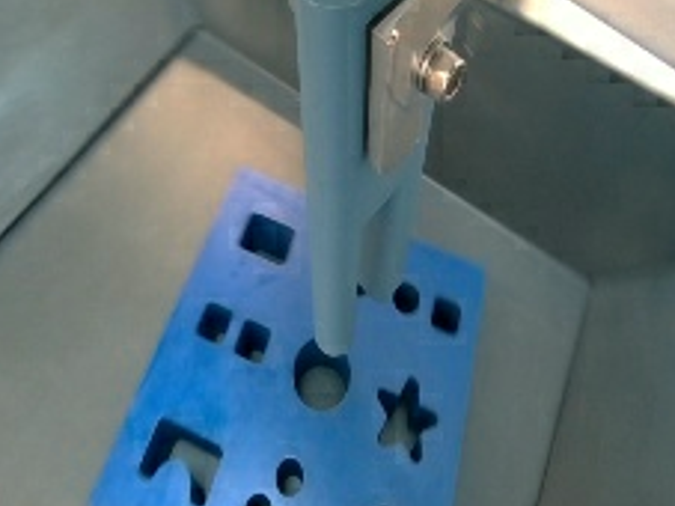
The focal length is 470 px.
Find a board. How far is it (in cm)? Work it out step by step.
Location: (251, 418)
Opposite edges: (158, 347), (455, 468)
Apparent span = sqrt((455 - 158)^2 + (468 - 347)^2) = 321 px
Real span: about 22.7 cm
Depth = focal length * real span / apparent span = 470 * 22.7 / 321 = 33.2 cm
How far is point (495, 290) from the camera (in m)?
0.44
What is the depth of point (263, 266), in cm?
38.3
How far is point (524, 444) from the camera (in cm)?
37.9
